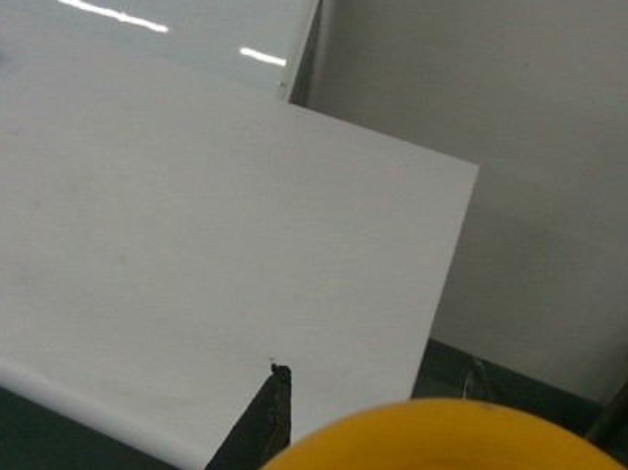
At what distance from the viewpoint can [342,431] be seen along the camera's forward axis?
71 mm

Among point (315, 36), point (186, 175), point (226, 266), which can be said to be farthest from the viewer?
point (315, 36)

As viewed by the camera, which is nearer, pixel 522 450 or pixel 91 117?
pixel 522 450

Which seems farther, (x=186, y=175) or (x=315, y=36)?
(x=315, y=36)

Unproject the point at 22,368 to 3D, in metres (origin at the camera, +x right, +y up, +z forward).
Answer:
(-0.194, -0.089, 0.409)

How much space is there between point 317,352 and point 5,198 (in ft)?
1.017

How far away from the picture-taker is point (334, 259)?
1.848 ft

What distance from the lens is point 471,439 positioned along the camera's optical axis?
0.070 meters

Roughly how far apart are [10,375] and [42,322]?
48mm

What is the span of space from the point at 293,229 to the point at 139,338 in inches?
7.55

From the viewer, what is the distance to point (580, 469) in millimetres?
67

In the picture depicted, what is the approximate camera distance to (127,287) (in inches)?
19.17

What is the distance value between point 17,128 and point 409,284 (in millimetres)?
422

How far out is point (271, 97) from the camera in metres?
0.786

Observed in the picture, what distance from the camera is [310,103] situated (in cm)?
84.1

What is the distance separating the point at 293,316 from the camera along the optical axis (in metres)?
0.496

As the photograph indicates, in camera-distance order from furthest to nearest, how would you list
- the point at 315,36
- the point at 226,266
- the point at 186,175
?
1. the point at 315,36
2. the point at 186,175
3. the point at 226,266

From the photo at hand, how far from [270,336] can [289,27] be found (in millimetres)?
462

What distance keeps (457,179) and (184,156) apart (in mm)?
305

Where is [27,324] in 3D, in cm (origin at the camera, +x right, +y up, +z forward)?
(-20.4, -6.4, 43.9)

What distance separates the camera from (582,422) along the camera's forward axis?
132.0 centimetres

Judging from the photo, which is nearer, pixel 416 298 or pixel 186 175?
pixel 416 298

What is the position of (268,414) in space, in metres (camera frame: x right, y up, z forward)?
(-0.007, -0.026, 0.088)
